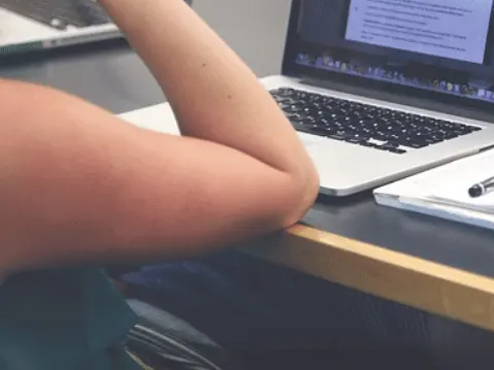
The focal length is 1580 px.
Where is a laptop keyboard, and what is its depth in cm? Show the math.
Location: (365, 123)
Edge pixels: (272, 96), (479, 129)
Apparent span = sqrt((479 - 272)^2 + (129 - 96)^2) = 210 px
Physical span ≈ 24.0 cm
Depth = focal length * physical span / apparent span = 1580 * 24.0 / 210 = 180.6 cm
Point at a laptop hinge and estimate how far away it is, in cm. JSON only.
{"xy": [407, 100], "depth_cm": 191.3}
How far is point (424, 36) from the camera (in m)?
1.897
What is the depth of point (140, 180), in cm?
137.5
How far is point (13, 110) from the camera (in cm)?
134.8
